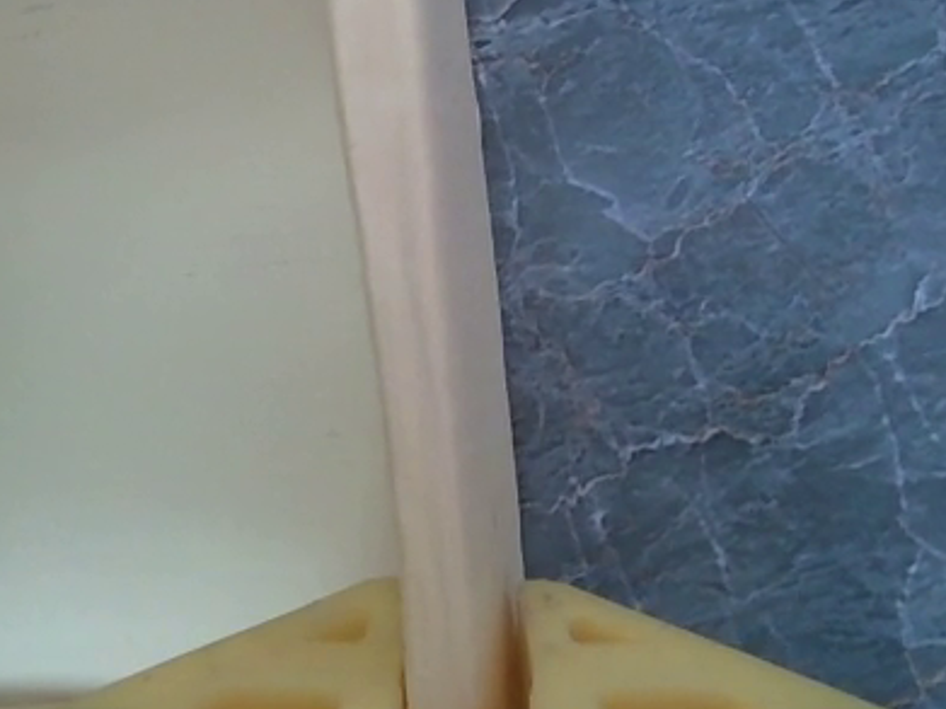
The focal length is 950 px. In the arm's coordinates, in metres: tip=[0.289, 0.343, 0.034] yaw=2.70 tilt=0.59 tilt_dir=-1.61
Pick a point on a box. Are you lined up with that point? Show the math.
Box: pixel (93, 315)
Going straight down, the gripper lands at: (512, 586)
Gap right in the image ≈ -0.052 m
Gap up in the image ≈ 0.032 m
Image right, in the arm's axes = (cos(yaw), sin(yaw)) = (cos(2.70), sin(2.70)) = (-0.904, 0.427)
Image up, in the arm's axes = (-sin(yaw), cos(yaw)) = (-0.427, -0.904)
Move = gap right · image right + gap up · image up = -0.052 · (-0.904, 0.427) + 0.032 · (-0.427, -0.904) = (0.033, -0.051) m
New position = tip + move = (0.289, 0.343) + (0.033, -0.051) = (0.322, 0.292) m
Distance to move = √(0.033² + (-0.051)²) = 0.061 m
Lined up (within 0.02 m)? 0.061 ≥ 0.02, so no
